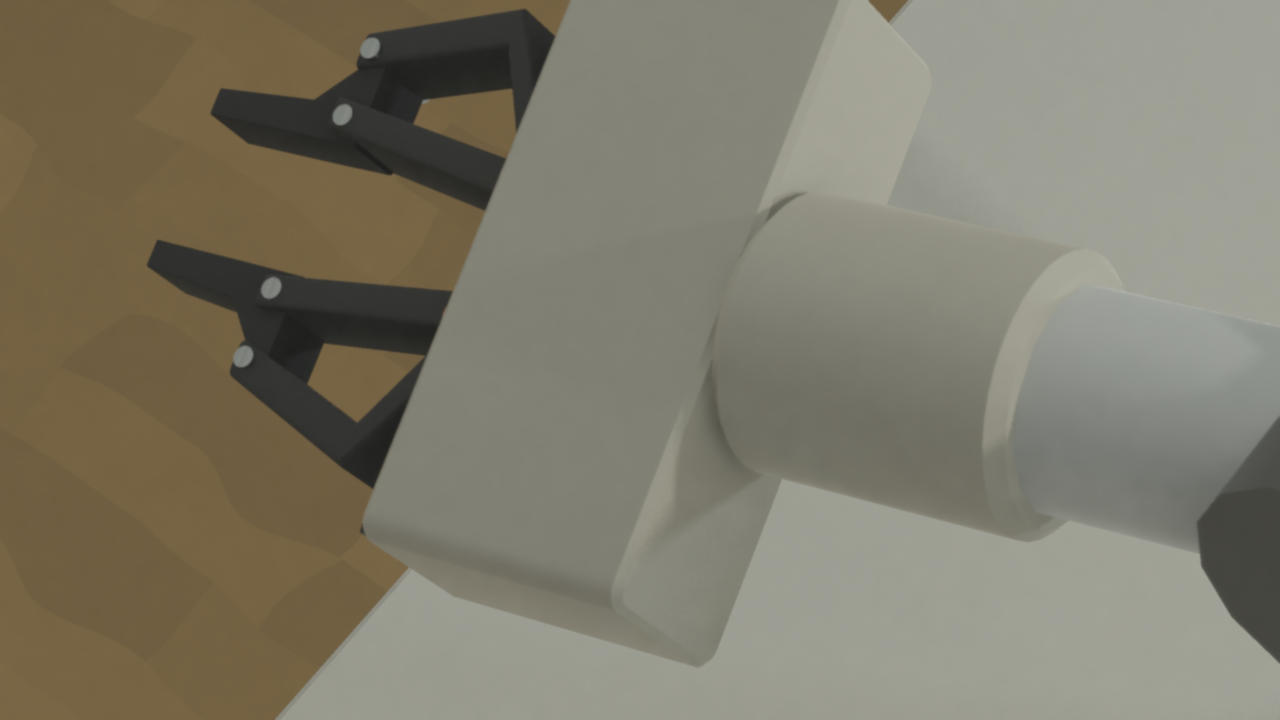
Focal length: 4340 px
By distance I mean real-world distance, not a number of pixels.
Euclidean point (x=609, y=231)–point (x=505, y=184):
3 centimetres
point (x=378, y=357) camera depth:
233 centimetres
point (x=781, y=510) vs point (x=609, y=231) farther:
Point (x=781, y=510)
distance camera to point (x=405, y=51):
87 centimetres
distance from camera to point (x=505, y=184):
84 centimetres
